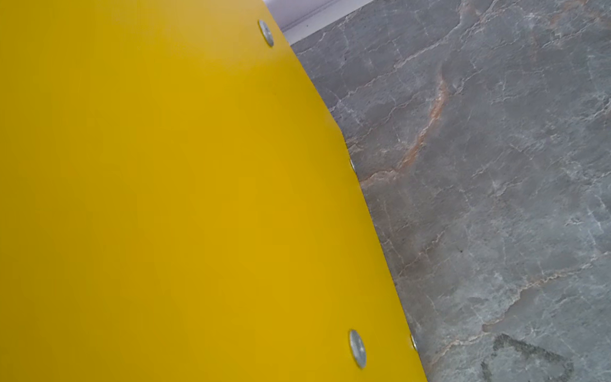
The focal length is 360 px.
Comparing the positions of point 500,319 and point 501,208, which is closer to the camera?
point 500,319

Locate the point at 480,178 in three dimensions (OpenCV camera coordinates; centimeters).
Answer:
(12.1, -0.7, 23.9)

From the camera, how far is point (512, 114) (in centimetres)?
24.5

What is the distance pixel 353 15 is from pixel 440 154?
6.02 inches

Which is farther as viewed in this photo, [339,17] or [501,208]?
[339,17]

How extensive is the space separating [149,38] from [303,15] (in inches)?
12.52

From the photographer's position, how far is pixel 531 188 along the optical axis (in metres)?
0.224

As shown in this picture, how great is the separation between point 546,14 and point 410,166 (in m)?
0.140

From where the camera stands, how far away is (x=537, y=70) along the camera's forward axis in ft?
0.815

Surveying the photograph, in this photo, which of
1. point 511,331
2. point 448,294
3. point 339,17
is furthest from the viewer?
point 339,17

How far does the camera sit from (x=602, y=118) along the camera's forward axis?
0.725 ft

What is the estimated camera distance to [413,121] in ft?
0.899

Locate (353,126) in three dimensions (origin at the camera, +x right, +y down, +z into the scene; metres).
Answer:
(0.040, -0.048, 0.294)

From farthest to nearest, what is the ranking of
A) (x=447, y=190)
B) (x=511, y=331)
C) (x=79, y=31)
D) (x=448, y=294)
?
(x=447, y=190) → (x=448, y=294) → (x=511, y=331) → (x=79, y=31)

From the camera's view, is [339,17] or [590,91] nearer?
[590,91]

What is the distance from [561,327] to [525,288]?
0.089 ft

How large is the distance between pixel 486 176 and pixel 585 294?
8.9cm

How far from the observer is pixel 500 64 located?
0.261m

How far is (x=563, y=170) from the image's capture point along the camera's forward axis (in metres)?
0.220

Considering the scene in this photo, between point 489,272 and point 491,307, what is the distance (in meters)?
0.021

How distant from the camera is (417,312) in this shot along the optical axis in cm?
22.6

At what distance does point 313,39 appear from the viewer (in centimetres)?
34.4

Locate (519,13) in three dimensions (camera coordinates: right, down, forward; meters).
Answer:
(0.160, -0.122, 0.268)
